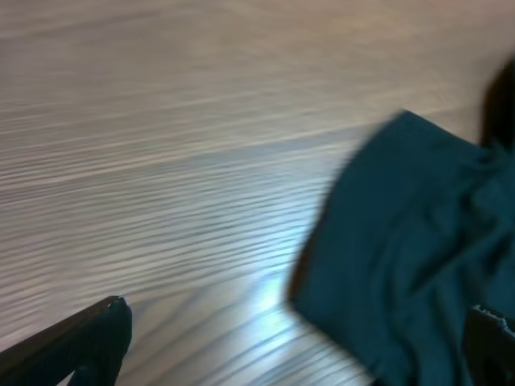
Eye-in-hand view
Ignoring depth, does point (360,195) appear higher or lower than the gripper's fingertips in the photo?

Higher

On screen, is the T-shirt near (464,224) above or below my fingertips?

Above

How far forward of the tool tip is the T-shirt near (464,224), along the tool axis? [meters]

0.157 m

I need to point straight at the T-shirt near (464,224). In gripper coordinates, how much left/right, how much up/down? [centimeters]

Right: 12.6 cm; down: 6.5 cm

